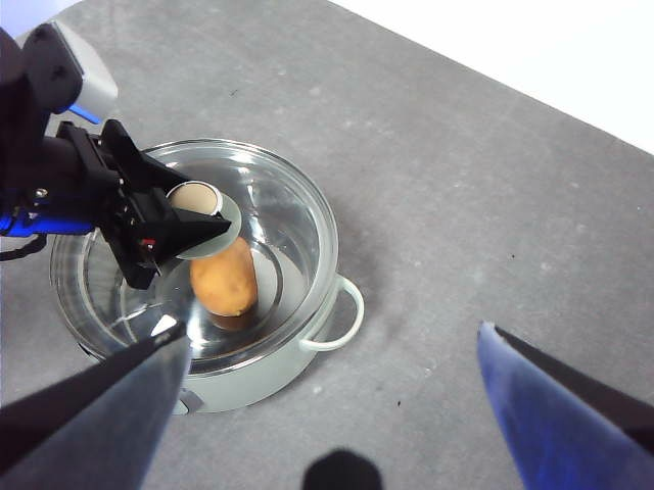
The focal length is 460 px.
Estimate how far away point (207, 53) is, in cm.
72.7
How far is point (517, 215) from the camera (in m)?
0.61
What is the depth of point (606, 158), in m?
0.67
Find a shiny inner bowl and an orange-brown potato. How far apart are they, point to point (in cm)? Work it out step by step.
Shiny inner bowl: pixel (287, 227), depth ≈ 47.5 cm
Orange-brown potato: pixel (223, 280), depth ≈ 42.1 cm
Gap in the image plane ≈ 7.3 cm
Depth gap = 47.5 - 42.1 = 5.4 cm
Distance = √(gap in the image plane² + depth gap²) = √(7.3² + 5.4²) = 9.1 cm
